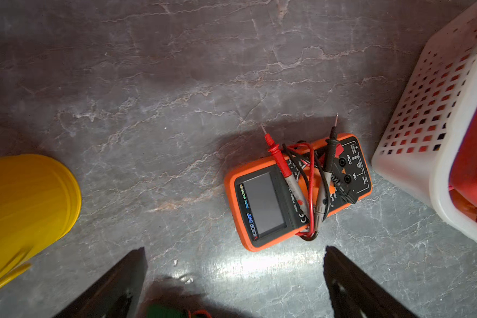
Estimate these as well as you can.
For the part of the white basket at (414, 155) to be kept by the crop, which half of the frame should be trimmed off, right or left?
Left
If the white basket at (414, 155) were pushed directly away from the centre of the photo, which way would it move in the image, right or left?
Right
